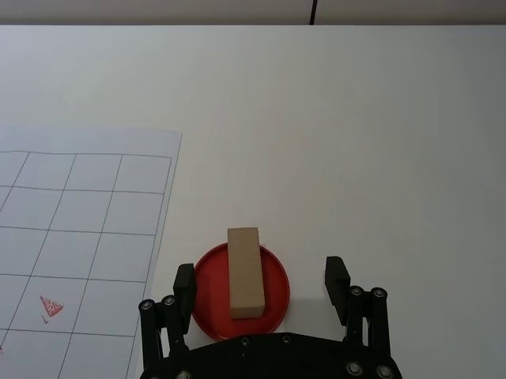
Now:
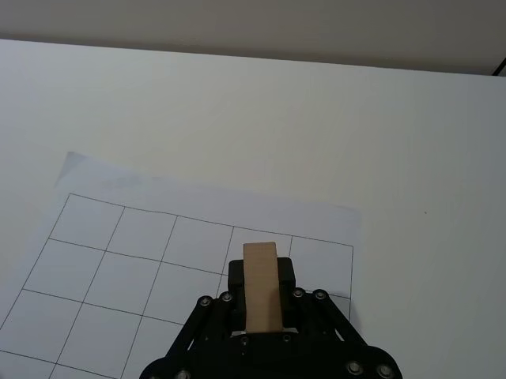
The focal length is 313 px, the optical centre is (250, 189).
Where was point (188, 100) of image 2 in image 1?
[51, 69]
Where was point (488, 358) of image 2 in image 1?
[265, 225]
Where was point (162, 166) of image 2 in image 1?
[26, 121]
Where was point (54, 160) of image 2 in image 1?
out of view
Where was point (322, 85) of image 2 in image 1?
[165, 48]
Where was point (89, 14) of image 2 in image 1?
out of view
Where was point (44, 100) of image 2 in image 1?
out of view
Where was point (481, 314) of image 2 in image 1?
[266, 198]
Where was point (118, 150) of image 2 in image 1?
out of view
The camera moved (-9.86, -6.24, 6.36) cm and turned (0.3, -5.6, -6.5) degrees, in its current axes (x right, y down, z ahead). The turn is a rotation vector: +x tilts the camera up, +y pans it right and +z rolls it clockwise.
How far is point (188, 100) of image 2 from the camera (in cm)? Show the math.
Same point in image 1: (51, 69)
Lens distortion: small
Corrected for the turn = (51, 69) rotated by (-0.3, 5.6, 6.5) degrees = (105, 58)
Parallax in x = 105 - 188 = -83 px
Pixels from centre = 105 - 250 = -145 px
Depth = (focal length * move right - pixels from centre * move ahead) / parallax = (313 * (-9.86) - (-145) * 6.36) / (-83) = (-3086.18 - (-922.2)) / (-83) = -2163.98 / (-83) = 26.1 cm
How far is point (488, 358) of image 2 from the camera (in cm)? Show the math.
Same point in image 1: (265, 225)
Lens distortion: small
Corrected for the turn = (265, 225) rotated by (-0.3, 5.6, 6.5) degrees = (292, 230)
Parallax in x = 292 - 488 = -196 px
Pixels from centre = 292 - 250 = 42 px
Depth = (focal length * move right - pixels from centre * move ahead) / parallax = (313 * (-9.86) - 42 * 6.36) / (-196) = (-3086.18 - 267.12) / (-196) = -3353.3 / (-196) = 17.1 cm
